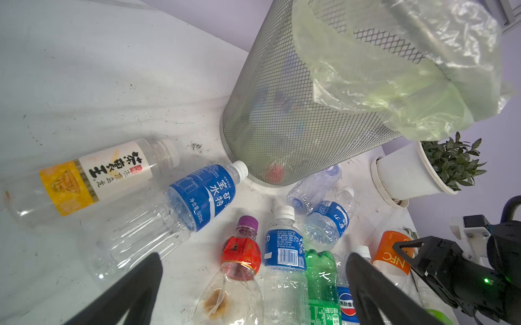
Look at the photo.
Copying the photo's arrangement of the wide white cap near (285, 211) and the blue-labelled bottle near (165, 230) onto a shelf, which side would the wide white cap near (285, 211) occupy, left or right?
Right
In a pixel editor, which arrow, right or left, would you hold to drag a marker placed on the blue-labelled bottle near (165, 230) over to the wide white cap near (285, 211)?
Right
